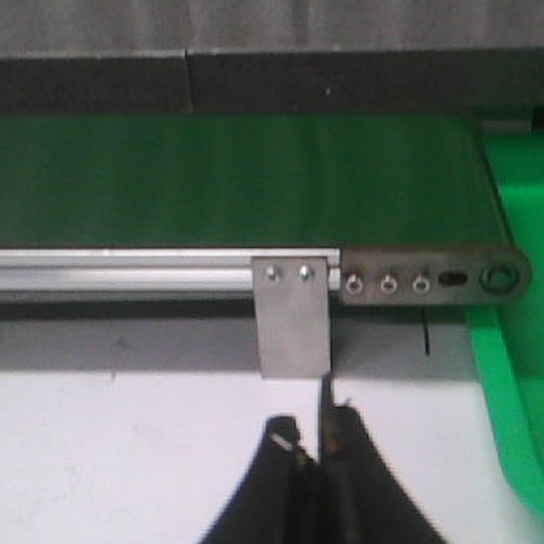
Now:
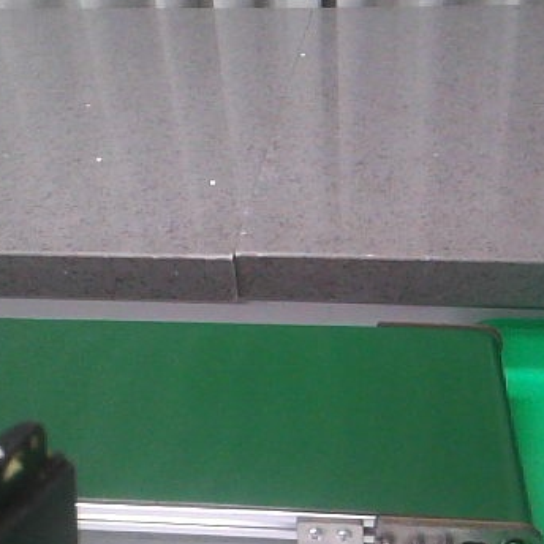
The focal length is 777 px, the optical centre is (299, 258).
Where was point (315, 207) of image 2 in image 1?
[277, 20]
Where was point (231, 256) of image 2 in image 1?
[183, 54]
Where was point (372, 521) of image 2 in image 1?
[337, 256]
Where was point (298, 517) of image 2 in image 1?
[252, 257]
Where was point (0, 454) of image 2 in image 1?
on the gripper
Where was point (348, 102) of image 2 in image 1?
out of view
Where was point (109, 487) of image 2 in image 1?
[37, 239]
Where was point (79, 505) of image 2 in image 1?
[1, 254]
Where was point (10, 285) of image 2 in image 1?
out of view
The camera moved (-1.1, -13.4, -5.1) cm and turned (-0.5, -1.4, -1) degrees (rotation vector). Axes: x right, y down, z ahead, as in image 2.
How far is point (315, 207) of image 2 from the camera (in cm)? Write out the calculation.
Same point in image 1: (277, 20)
Lens distortion: small
Corrected for the turn = (277, 20) rotated by (0.5, 1.4, 1) degrees = (300, 12)
Shift in y = 12 - 207 = -195 px
Pixels from centre = 12 - 258 = -246 px
Depth = (focal length · move down - pixels from centre · move ahead) / shift = (777 · (-13.4) - (-246) · (-5.1)) / (-195) = (-10411.8 - 1254.6) / (-195) = -11666.4 / (-195) = 59.8 cm
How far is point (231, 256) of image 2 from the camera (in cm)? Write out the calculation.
Same point in image 1: (183, 54)
Lens distortion: small
Corrected for the turn = (183, 54) rotated by (0.5, 1.4, 1) degrees = (206, 46)
Shift in y = 46 - 256 = -210 px
Pixels from centre = 46 - 258 = -212 px
Depth = (focal length · move down - pixels from centre · move ahead) / shift = (777 · (-13.4) - (-212) · (-5.1)) / (-210) = (-10411.8 - 1081.2) / (-210) = -11493 / (-210) = 54.7 cm
